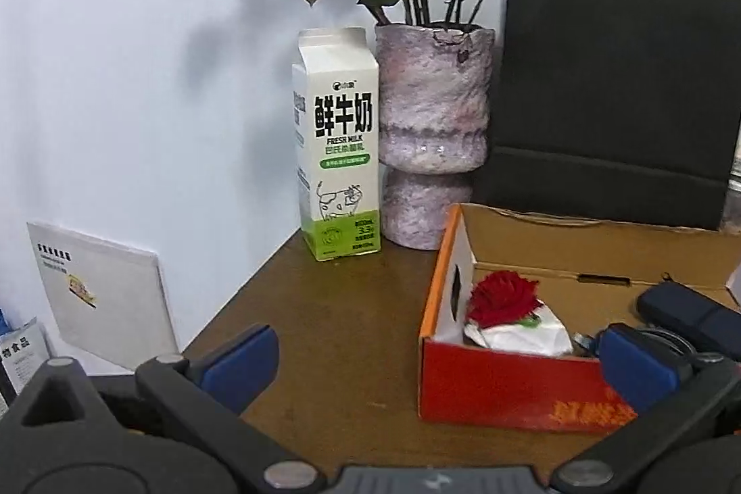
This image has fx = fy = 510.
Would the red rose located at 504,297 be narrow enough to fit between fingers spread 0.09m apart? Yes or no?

yes

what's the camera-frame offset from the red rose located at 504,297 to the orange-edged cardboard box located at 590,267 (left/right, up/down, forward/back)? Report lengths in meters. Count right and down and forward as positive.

[0.106, -0.007, 0.120]

